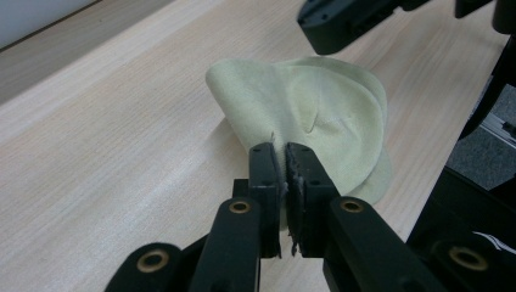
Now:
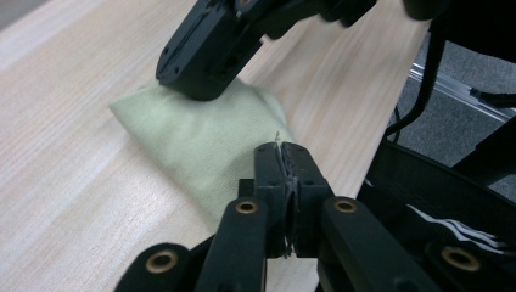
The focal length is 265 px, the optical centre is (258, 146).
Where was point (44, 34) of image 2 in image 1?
[185, 18]
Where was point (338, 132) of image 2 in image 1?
[421, 131]
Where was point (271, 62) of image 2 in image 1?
[366, 66]
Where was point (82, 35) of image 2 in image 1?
[214, 23]
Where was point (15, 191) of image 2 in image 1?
[171, 137]
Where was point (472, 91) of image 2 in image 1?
[505, 126]
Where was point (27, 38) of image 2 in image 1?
[173, 20]
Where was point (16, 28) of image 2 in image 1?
[165, 11]
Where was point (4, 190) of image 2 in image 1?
[163, 135]
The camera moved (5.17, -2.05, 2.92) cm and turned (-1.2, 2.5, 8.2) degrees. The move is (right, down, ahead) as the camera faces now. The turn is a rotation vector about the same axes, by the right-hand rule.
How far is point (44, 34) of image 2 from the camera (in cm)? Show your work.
Same point in image 1: (185, 18)
Lens distortion: small
With the camera's turn undone = (185, 18) rotated by (1.2, -2.5, -8.2) degrees = (153, 22)
Parallax in x = 153 - 44 = 109 px
Pixels from centre = 153 - 258 = -105 px
Depth = (focal length * move right - pixels from centre * move ahead) / parallax = (265 * 5.17 - (-105) * 2.92) / 109 = (1370.05 - (-306.6)) / 109 = 1676.65 / 109 = 15.4 cm
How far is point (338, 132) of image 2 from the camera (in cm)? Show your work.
Same point in image 1: (421, 131)
Lens distortion: small
With the camera's turn undone = (421, 131) rotated by (1.2, -2.5, -8.2) degrees = (402, 104)
Parallax in x = 402 - 338 = 64 px
Pixels from centre = 402 - 258 = 144 px
Depth = (focal length * move right - pixels from centre * move ahead) / parallax = (265 * 5.17 - 144 * 2.92) / 64 = (1370.05 - 420.48) / 64 = 949.57 / 64 = 14.8 cm
